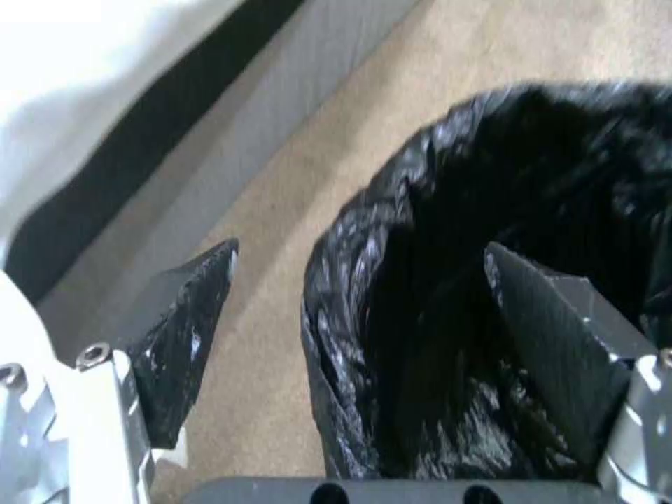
Measure the straight-line distance from the surface at (364, 118) to the surface at (213, 50). Round it.
37cm
Measure the straight-line distance from the surface at (269, 33) to the surface at (313, 147). Round it.
24cm
Measure the straight-line distance from the surface at (63, 194) to the surface at (371, 85). Round it.
53cm
How far back from the lens is the surface at (364, 118)? Round it.
61cm
